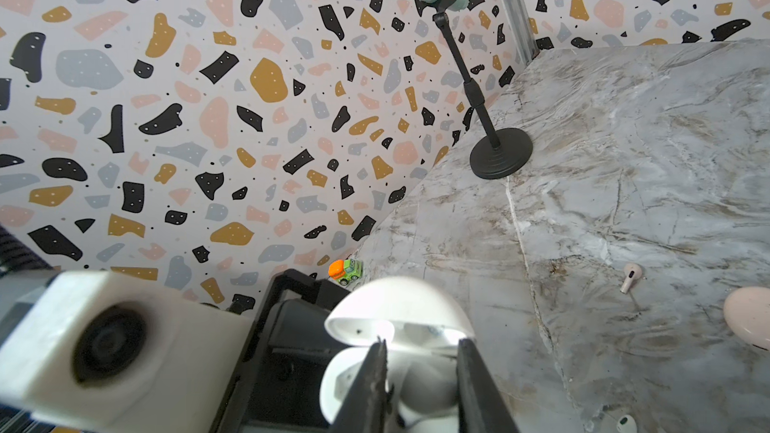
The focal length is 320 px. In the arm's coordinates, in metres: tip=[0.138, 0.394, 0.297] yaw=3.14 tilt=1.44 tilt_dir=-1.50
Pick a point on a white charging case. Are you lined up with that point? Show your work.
White charging case: at (393, 322)
Going straight down, the gripper lands at: (430, 368)
Error right in the picture ≈ -0.004 m
Error up in the picture ≈ 0.007 m
Picture right, in the arm's axes = (cos(yaw), sin(yaw)) = (cos(3.14), sin(3.14)) = (-1.000, 0.002)
Picture up, in the arm's axes = (-sin(yaw), cos(yaw)) = (-0.002, -1.000)
Move = error right × picture right + error up × picture up = -0.004 × (-1.000, 0.002) + 0.007 × (-0.002, -1.000) = (0.004, -0.007) m
Goal = tip + move = (0.138, 0.394) + (0.004, -0.007) = (0.142, 0.387) m
Length of the move = √(0.004² + (-0.007)²) = 0.008 m
Lined up (within 0.02 m)? 0.008 < 0.02, so yes
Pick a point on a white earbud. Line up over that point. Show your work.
White earbud: at (627, 430)
Going straight down, the gripper lands at: (430, 368)
Error right in the picture ≈ 0.045 m
Error up in the picture ≈ 0.052 m, after correcting for the viewing angle (in raw pixels, the point is below the landing spot)
Picture right, in the arm's axes = (cos(yaw), sin(yaw)) = (cos(3.14), sin(3.14)) = (-1.000, 0.002)
Picture up, in the arm's axes = (-sin(yaw), cos(yaw)) = (-0.002, -1.000)
Move = error right × picture right + error up × picture up = 0.045 × (-1.000, 0.002) + 0.052 × (-0.002, -1.000) = (-0.045, -0.052) m
Goal = tip + move = (0.138, 0.394) + (-0.045, -0.052) = (0.093, 0.342) m
Length of the move = √((-0.045)² + (-0.052)²) = 0.069 m
Lined up before the move (within 0.02 m)? 0.069 ≥ 0.02, so no
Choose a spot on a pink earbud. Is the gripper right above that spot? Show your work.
Pink earbud: at (630, 276)
Going straight down, the gripper lands at: (430, 368)
Error right in the picture ≈ 0.108 m
Error up in the picture ≈ 0.166 m
Picture right, in the arm's axes = (cos(yaw), sin(yaw)) = (cos(3.14), sin(3.14)) = (-1.000, 0.002)
Picture up, in the arm's axes = (-sin(yaw), cos(yaw)) = (-0.002, -1.000)
Move = error right × picture right + error up × picture up = 0.108 × (-1.000, 0.002) + 0.166 × (-0.002, -1.000) = (-0.108, -0.166) m
Goal = tip + move = (0.138, 0.394) + (-0.108, -0.166) = (0.030, 0.228) m
Length of the move = √((-0.108)² + (-0.166)²) = 0.198 m
Lined up (within 0.02 m)? 0.198 ≥ 0.02, so no
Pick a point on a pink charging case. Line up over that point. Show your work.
Pink charging case: at (767, 327)
Going straight down, the gripper lands at: (430, 368)
Error right in the picture ≈ 0.174 m
Error up in the picture ≈ 0.091 m
Picture right, in the arm's axes = (cos(yaw), sin(yaw)) = (cos(3.14), sin(3.14)) = (-1.000, 0.002)
Picture up, in the arm's axes = (-sin(yaw), cos(yaw)) = (-0.002, -1.000)
Move = error right × picture right + error up × picture up = 0.174 × (-1.000, 0.002) + 0.091 × (-0.002, -1.000) = (-0.174, -0.091) m
Goal = tip + move = (0.138, 0.394) + (-0.174, -0.091) = (-0.036, 0.303) m
Length of the move = √((-0.174)² + (-0.091)²) = 0.196 m
Lined up before the move (within 0.02 m)? 0.196 ≥ 0.02, so no
